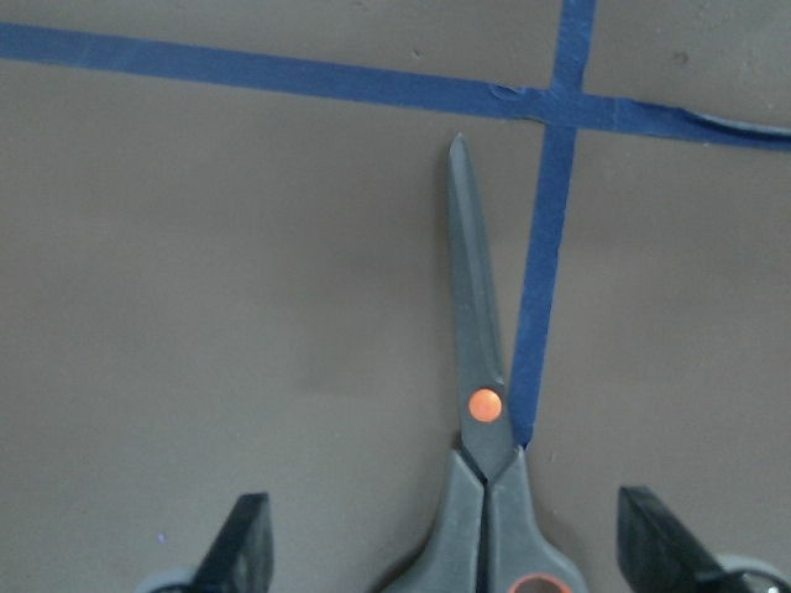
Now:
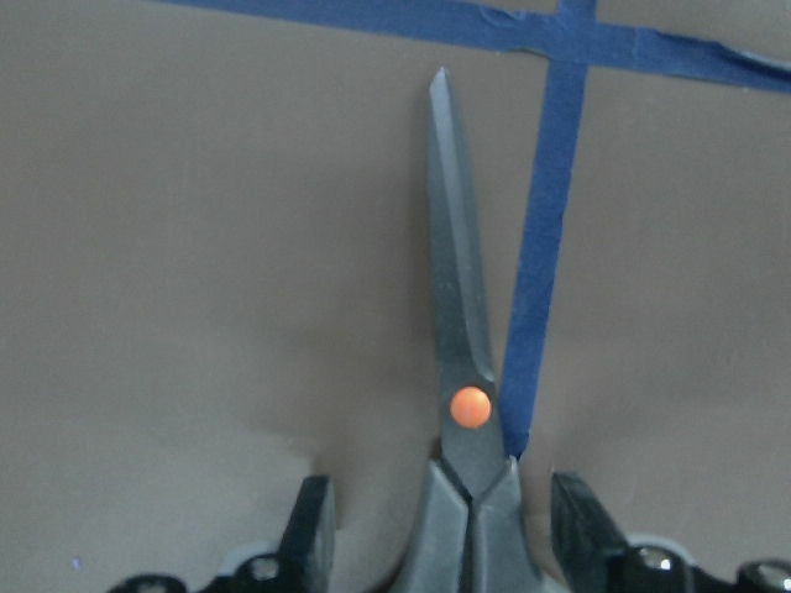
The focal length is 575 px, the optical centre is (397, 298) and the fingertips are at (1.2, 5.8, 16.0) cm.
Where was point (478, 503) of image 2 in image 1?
[492, 484]
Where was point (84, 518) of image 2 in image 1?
[168, 499]
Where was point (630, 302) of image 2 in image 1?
[616, 319]
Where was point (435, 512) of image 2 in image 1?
[456, 491]
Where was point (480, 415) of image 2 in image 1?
[492, 412]
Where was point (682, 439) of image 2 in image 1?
[663, 431]
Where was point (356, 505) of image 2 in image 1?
[392, 487]
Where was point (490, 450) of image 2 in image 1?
[501, 440]
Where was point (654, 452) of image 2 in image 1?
[640, 442]
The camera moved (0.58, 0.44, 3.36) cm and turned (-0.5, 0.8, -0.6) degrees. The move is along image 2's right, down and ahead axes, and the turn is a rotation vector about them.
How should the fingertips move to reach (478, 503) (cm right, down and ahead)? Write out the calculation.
Same point in image 1: (492, 484)
Lens distortion: small
Corrected for the turn = (492, 484) rotated by (0.5, -0.8, 0.6) degrees = (482, 479)
Parallax in y = 479 - 503 = -24 px
Pixels from centre = 479 - 298 = 181 px
Depth = (focal length × move down - pixels from centre × move ahead) / parallax = (575 × 0.44 - 181 × 3.36) / (-24) = (253 - 608.16) / (-24) = -355.16 / (-24) = 14.8 cm
Right of the camera = (x - centre x) × depth / focal length = (478 - 397) × 14.8 / 575 = 2.1 cm
Down from the camera = (y - centre y) × depth / focal length = (503 - 298) × 14.8 / 575 = 5.3 cm
From the fingertips = (right, down, depth) - fingertips = (2.1, 5.3, 14.8) - (1.2, 5.8, 16.0) = (0.9, -0.5, -1.2) cm
Between the fingers? yes
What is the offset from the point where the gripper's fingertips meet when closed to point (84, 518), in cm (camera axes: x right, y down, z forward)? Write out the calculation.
Same point in image 1: (168, 499)
Lens distortion: small
Corrected for the turn = (168, 499) rotated by (0.5, -0.8, 0.6) degrees = (157, 492)
Parallax in x = 157 - 84 = 73 px
Pixels from centre = 157 - 397 = -240 px
Depth = (focal length × move right - pixels from centre × move ahead) / parallax = (575 × 0.58 - (-240) × 3.36) / 73 = (333.5 - (-806.4)) / 73 = 1139.9 / 73 = 15.6 cm
Right of the camera = (x - centre x) × depth / focal length = (84 - 397) × 15.6 / 575 = -8.5 cm
Down from the camera = (y - centre y) × depth / focal length = (518 - 298) × 15.6 / 575 = 6.0 cm
From the fingertips = (right, down, depth) - fingertips = (-8.5, 6.0, 15.6) - (1.2, 5.8, 16.0) = (-9.7, 0.2, -0.4) cm
Between the fingers? no
